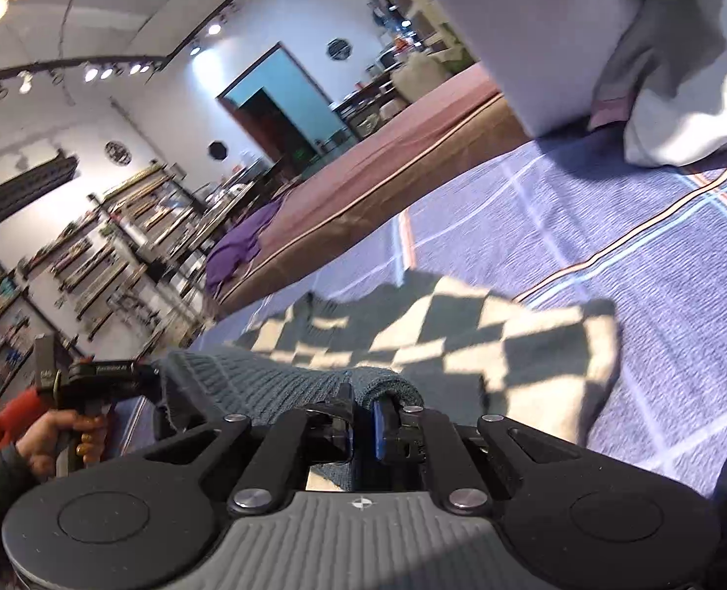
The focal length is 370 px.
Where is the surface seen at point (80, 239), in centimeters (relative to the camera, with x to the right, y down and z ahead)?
(-279.2, -57.4, 280.1)

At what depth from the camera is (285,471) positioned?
0.064 meters

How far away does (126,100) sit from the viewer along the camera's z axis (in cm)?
405.8

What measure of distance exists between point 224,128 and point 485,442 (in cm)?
544.0

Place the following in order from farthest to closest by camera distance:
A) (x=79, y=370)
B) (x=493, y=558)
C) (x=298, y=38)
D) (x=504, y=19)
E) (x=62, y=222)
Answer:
1. (x=298, y=38)
2. (x=62, y=222)
3. (x=79, y=370)
4. (x=504, y=19)
5. (x=493, y=558)

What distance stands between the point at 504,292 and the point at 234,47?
17.716ft

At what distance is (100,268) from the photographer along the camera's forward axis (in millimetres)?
2905

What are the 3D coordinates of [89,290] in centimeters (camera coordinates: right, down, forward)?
(-248.7, -5.8, 264.4)

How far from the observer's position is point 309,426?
0.092 metres

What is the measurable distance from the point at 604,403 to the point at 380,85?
5.003 m

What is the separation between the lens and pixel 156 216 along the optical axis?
397.0cm

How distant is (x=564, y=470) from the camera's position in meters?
0.058

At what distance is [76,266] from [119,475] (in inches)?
145.43

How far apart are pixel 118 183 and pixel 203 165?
1.386 m

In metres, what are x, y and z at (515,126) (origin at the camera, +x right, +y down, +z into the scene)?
(0.428, -0.480, 0.898)

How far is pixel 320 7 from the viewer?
12.462 feet

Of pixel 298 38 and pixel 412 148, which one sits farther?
pixel 298 38

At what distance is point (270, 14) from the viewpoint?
3800 mm

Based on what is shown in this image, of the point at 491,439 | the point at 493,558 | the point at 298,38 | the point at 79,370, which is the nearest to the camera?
the point at 493,558

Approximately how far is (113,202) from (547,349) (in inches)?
181.12

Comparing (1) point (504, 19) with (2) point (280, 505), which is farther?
(1) point (504, 19)

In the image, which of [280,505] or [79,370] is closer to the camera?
[280,505]

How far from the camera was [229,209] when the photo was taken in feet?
10.916
